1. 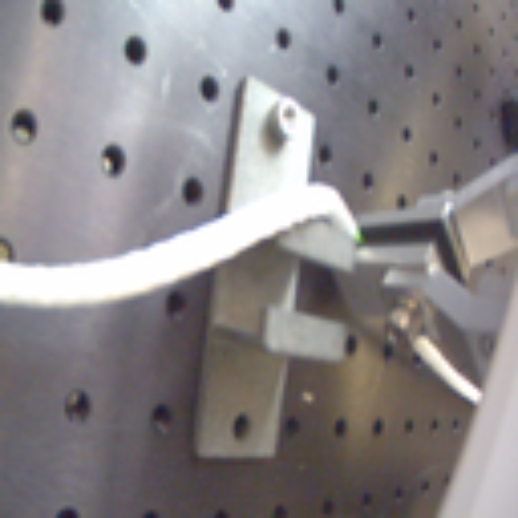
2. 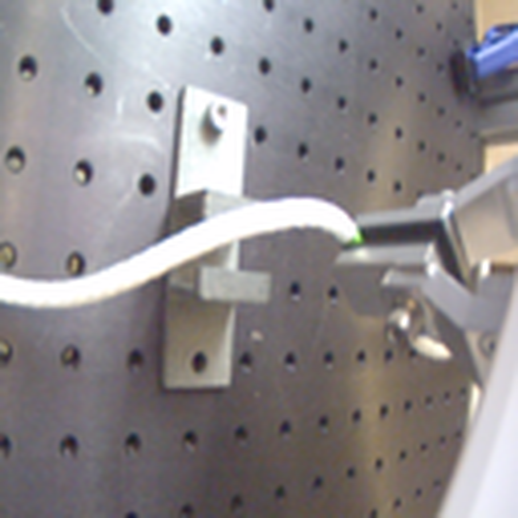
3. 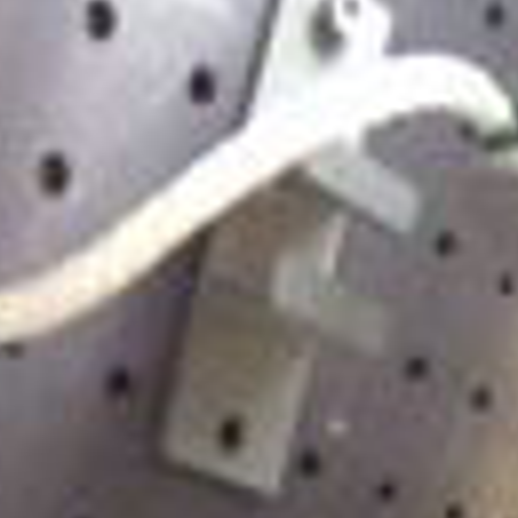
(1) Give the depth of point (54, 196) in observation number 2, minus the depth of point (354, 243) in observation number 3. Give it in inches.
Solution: -2.4in
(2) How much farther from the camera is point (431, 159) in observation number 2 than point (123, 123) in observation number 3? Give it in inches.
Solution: 3.8in
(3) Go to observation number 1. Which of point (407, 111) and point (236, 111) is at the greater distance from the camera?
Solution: point (407, 111)
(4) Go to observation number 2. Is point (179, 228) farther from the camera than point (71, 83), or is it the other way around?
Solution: point (179, 228)
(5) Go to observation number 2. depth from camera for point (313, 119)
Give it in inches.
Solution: approximately 7.9in
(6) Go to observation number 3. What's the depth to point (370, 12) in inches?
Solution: approximately 7.4in
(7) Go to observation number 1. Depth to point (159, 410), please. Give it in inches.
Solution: approximately 5.0in
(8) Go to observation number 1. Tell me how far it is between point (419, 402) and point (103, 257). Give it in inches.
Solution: approximately 6.0in
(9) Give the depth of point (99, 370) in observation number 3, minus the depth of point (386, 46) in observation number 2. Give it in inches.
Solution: -2.7in
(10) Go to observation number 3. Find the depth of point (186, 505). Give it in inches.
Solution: approximately 6.9in
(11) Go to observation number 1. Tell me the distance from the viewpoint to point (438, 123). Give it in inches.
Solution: approximately 7.9in
